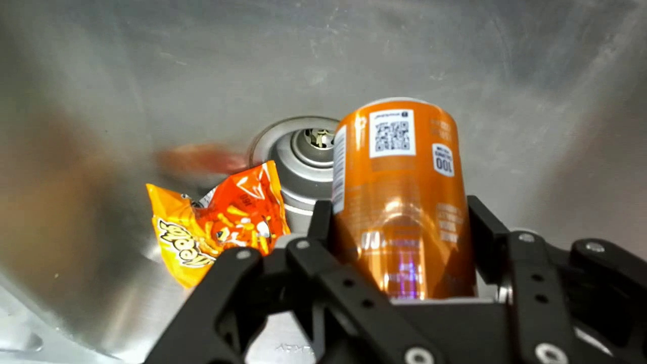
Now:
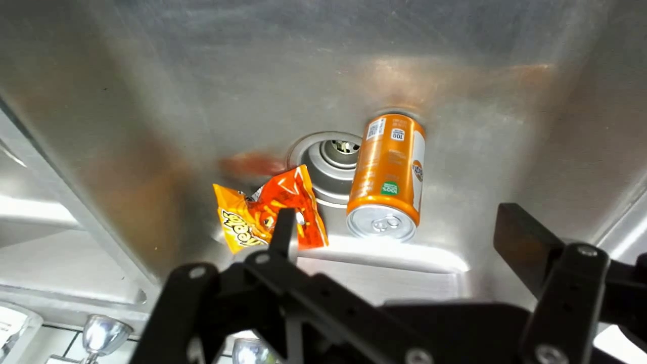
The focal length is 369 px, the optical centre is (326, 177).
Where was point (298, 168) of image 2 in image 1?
[264, 165]
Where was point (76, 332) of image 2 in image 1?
out of view
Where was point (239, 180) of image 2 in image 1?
[183, 179]
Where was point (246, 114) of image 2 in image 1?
[198, 87]
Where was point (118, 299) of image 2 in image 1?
[0, 344]
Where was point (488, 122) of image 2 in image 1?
[517, 110]
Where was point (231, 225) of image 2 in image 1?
[171, 239]
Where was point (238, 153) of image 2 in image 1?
[184, 143]
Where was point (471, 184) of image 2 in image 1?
[480, 188]
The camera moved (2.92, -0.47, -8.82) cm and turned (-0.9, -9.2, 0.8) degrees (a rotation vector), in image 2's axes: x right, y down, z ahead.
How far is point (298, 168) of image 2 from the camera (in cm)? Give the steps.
In image 1: (264, 165)
Lens distortion: small
Corrected for the turn = (264, 165) rotated by (0.9, 9.2, -0.8) degrees = (324, 160)
Shift in x = 324 - 298 = 26 px
Pixels from centre = 324 - 326 = -2 px
Depth = (focal length * move right - pixels from centre * move ahead) / shift = (369 * 2.92 - (-2) * (-8.82)) / 26 = (1077.48 - 17.64) / 26 = 1059.84 / 26 = 40.8 cm
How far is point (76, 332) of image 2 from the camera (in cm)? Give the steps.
In image 1: out of view, so can't triangulate
Depth ≈ 56.3 cm
